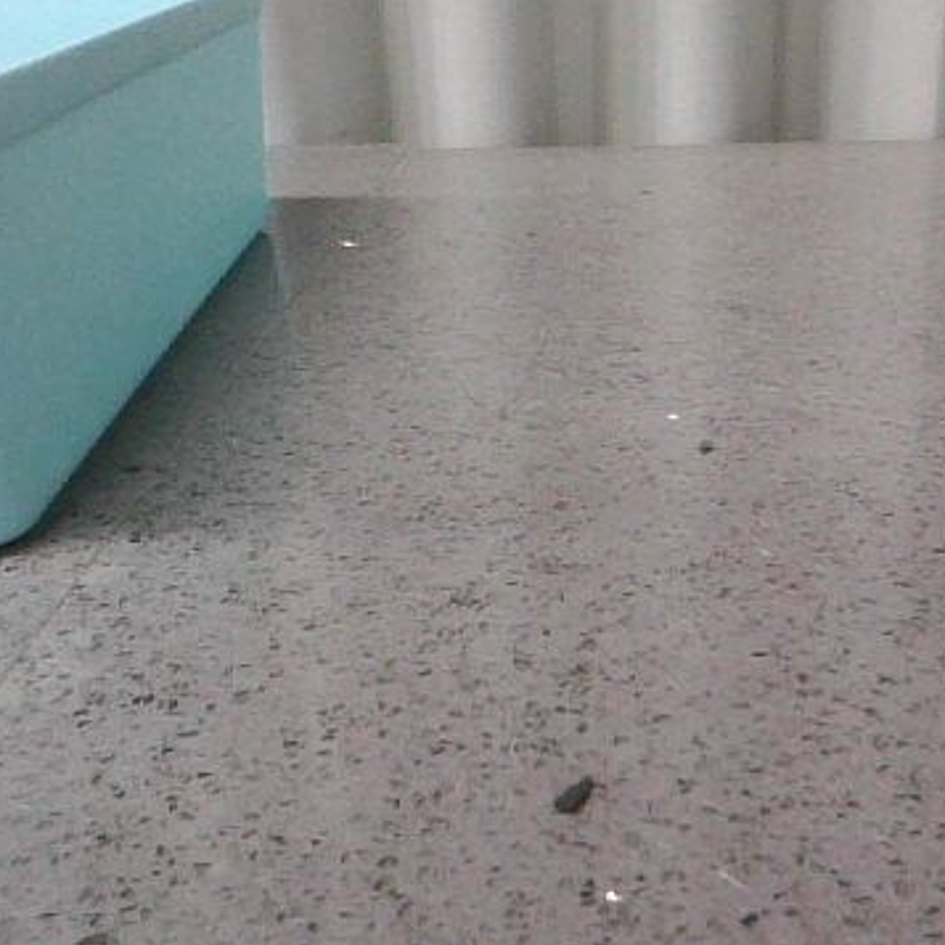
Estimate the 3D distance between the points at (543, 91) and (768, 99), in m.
0.143
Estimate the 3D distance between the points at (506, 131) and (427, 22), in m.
0.074
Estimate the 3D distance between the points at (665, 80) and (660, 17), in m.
0.033
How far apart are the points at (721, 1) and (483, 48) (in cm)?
13.1
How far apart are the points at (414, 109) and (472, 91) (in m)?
0.073
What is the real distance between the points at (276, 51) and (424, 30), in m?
0.082
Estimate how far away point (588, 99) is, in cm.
79.1
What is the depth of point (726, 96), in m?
0.722
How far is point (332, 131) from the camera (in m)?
0.752
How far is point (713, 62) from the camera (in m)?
0.709
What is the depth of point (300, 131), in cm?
73.8
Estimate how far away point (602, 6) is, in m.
0.779
